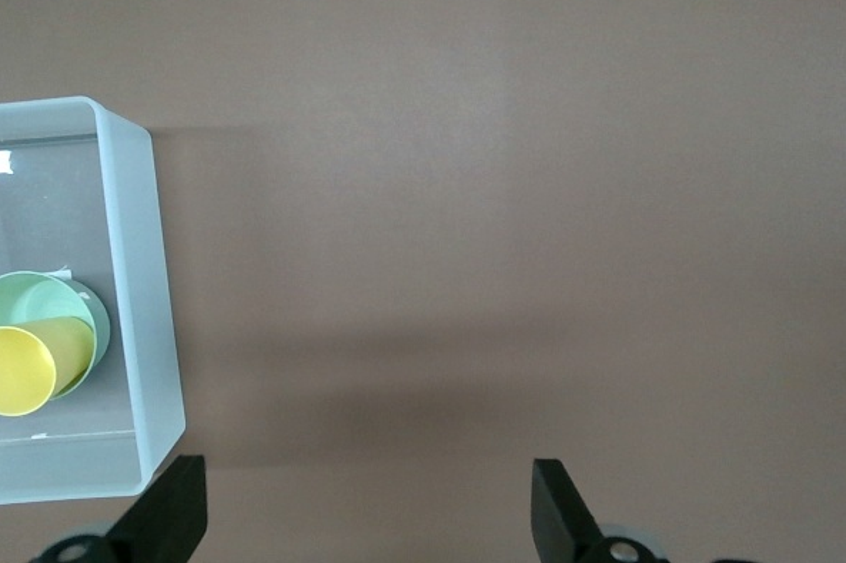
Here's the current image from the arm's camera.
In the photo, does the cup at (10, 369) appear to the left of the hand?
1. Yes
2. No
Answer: 1
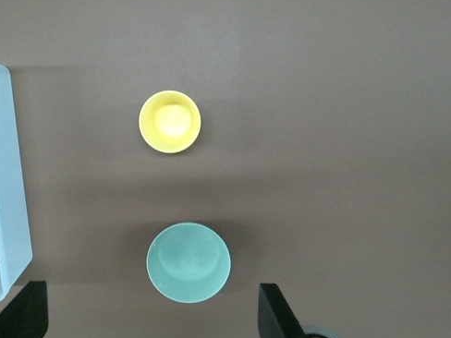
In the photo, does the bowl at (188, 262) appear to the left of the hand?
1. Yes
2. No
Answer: 2
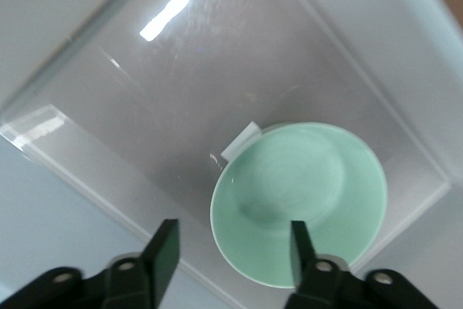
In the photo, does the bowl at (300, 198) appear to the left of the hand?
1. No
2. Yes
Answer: 1
